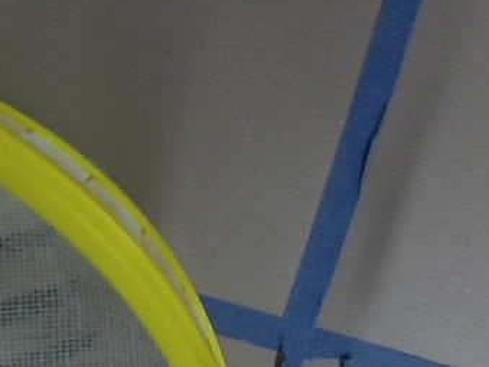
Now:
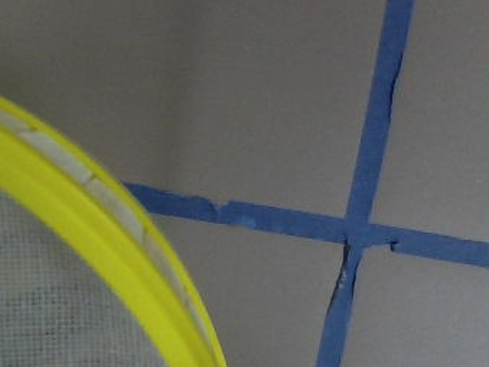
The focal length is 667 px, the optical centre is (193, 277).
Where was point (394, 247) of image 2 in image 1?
[344, 364]
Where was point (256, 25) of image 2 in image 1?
[188, 36]
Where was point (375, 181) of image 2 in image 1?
[330, 272]
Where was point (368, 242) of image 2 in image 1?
[310, 352]
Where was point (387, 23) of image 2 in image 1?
[370, 60]
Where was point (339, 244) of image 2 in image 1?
[271, 351]
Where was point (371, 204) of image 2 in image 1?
[320, 303]
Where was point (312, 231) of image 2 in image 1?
[236, 329]
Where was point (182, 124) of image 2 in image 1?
hidden
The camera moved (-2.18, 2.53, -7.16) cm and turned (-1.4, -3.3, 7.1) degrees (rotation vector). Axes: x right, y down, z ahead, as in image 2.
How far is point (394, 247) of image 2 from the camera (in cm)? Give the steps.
Match in image 1: (344, 364)
Lens distortion: small
Without the rotation = (344, 364) rotated by (1.4, 3.3, -7.1) degrees = (393, 327)
Disparity in y = 327 - 247 = 80 px
Pixels from centre = 327 - 277 = 50 px
Depth = (focal length * move down - pixels from centre * move ahead) / disparity = (667 * 2.53 - 50 * (-7.16)) / 80 = (1687.51 - (-358)) / 80 = 2045.51 / 80 = 25.6 cm
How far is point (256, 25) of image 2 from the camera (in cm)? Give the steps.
Match in image 1: (188, 36)
Lens distortion: small
Without the rotation = (188, 36) rotated by (1.4, 3.3, -7.1) degrees = (195, 18)
Disparity in x = 195 - 256 = -61 px
Pixels from centre = 195 - 193 = 2 px
Depth = (focal length * move right - pixels from centre * move ahead) / disparity = (667 * (-2.18) - 2 * (-7.16)) / (-61) = (-1454.06 - (-14.32)) / (-61) = -1439.74 / (-61) = 23.6 cm
